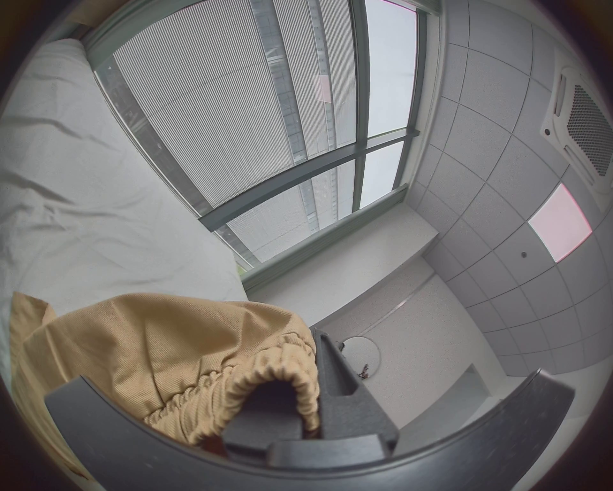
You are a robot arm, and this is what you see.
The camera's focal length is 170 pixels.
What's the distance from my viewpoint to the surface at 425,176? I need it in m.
1.83 m

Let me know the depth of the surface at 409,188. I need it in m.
2.19 m

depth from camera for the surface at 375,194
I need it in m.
2.24 m

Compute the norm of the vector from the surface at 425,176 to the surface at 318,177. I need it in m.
1.55 m

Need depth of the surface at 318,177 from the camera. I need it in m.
1.52 m

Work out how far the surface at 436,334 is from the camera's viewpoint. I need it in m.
2.00 m

